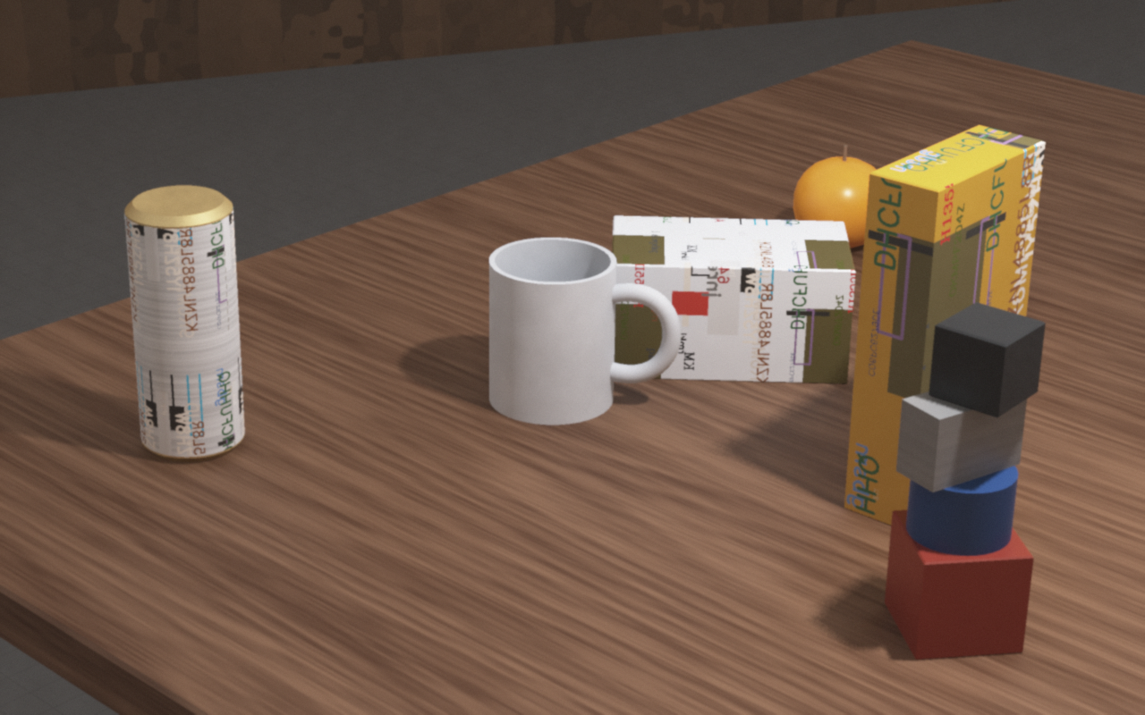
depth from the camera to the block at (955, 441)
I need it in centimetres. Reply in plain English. The estimated depth of the block at (955, 441) from the camera is 91.3 centimeters.
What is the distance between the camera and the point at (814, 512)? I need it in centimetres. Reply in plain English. The point at (814, 512) lies at roughly 106.6 centimeters from the camera.
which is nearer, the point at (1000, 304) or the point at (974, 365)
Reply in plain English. In the depth comparison of the point at (1000, 304) and the point at (974, 365), the closer one is the point at (974, 365).
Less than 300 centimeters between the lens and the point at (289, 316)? Yes
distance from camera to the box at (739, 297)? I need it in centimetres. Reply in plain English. The camera sees the box at (739, 297) at a depth of 118.5 centimeters.
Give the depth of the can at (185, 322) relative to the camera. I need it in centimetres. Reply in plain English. Looking through the camera, the can at (185, 322) is about 106.9 centimeters away.
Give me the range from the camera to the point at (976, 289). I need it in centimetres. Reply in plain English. In camera coordinates, the point at (976, 289) has a depth of 103.2 centimeters.
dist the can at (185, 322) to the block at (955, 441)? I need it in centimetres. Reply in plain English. Straight-line distance, the can at (185, 322) to the block at (955, 441): 39.0 centimeters.
